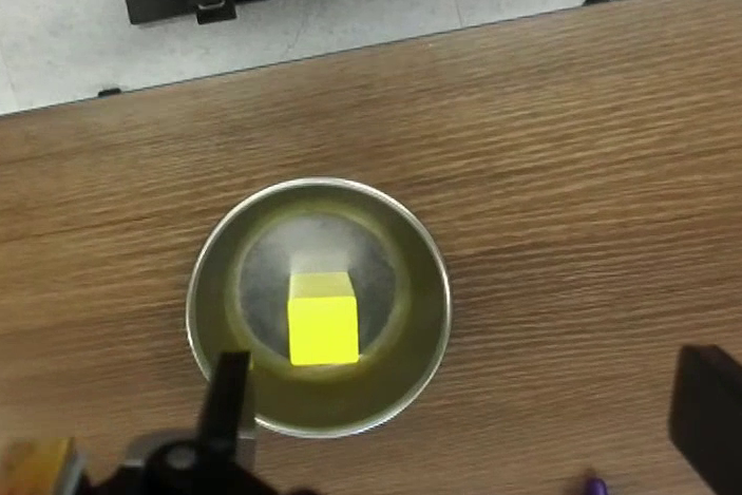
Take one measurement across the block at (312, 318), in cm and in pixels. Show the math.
True size ≈ 2.9 cm
Edges: (288, 320), (357, 317)
Size in the image = sqrt((357 - 288)^2 + (320 - 317)^2) = 69 px
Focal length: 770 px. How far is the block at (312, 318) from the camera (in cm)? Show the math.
Distance from the camera = focal length * true size / size in the image = 770 * 2.9 / 69 = 32.4 cm
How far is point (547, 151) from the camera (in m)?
0.377
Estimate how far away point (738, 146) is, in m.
0.376
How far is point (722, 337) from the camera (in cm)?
39.8
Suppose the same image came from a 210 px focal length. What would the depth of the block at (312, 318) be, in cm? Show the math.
Distance from the camera = focal length * true size / size in the image = 210 * 2.9 / 69 = 8.8 cm
